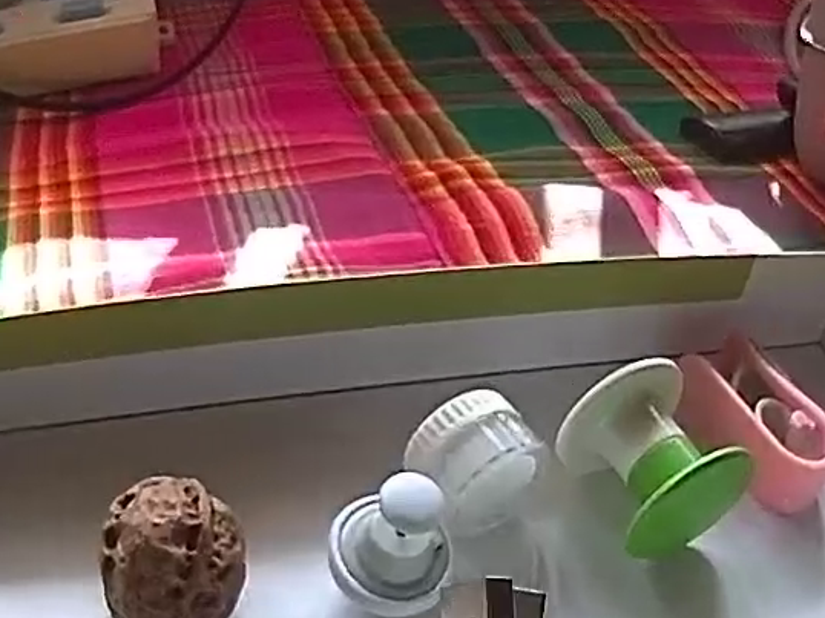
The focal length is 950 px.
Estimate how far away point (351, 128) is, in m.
0.32
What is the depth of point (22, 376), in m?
0.20
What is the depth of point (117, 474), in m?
0.20
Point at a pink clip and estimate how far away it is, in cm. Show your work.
Location: (735, 396)
Edges: (686, 356), (823, 486)
Size in pixels = √((823 - 686)² + (486 - 356)²) = 189 px
Physical size ≈ 4.7 cm
Depth = focal length × physical size / size in pixels = 950 × 4.7 / 189 = 23.6 cm
